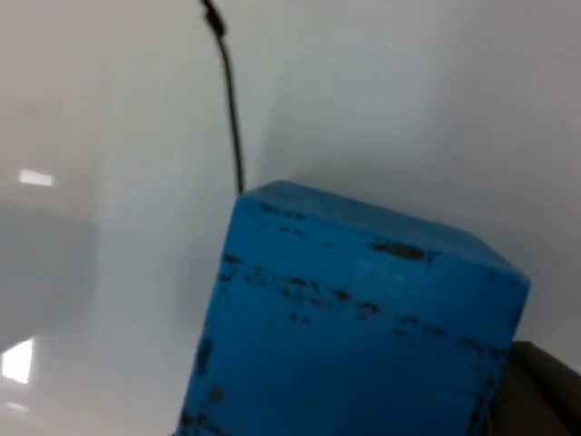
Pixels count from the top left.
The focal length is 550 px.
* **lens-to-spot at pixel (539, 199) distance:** 13.8 centimeters
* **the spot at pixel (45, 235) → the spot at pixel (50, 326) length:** 2.6 centimeters
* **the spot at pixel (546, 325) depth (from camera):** 14.2 centimeters
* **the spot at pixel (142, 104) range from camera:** 14.9 centimeters
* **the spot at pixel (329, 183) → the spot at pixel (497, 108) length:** 4.5 centimeters
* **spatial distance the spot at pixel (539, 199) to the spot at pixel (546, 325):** 3.2 centimeters
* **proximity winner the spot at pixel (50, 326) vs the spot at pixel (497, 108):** the spot at pixel (497, 108)
